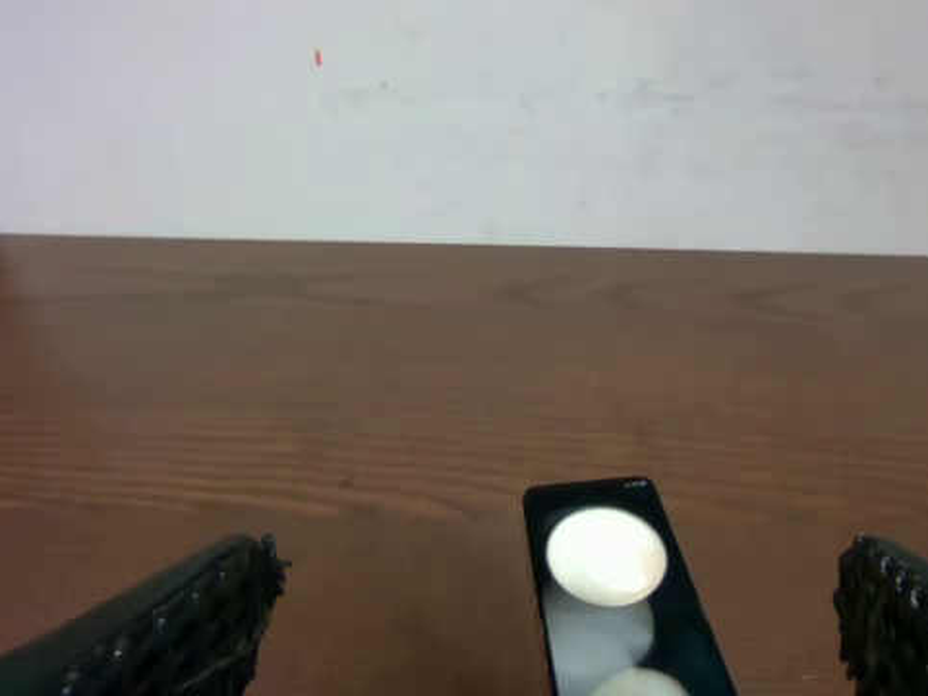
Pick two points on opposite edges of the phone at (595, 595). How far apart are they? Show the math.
Physical size ≈ 7.0 cm
Edges: (538, 604), (693, 582)
Size in the image = sqrt((693 - 538)^2 + (604 - 582)^2) = 157 px
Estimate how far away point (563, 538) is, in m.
0.299
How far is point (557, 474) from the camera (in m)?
0.345
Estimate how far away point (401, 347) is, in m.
0.453
